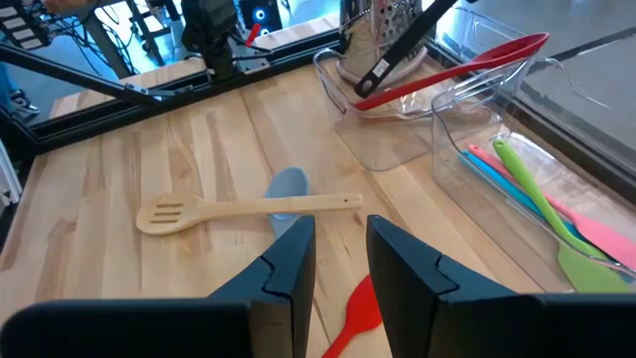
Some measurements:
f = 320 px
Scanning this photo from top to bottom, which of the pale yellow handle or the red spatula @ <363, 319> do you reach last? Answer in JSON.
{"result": "the red spatula"}
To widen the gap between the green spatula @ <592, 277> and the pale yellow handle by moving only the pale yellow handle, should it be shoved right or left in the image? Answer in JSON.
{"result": "left"}
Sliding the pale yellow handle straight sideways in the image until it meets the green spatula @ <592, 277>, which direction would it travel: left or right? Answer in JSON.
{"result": "right"}
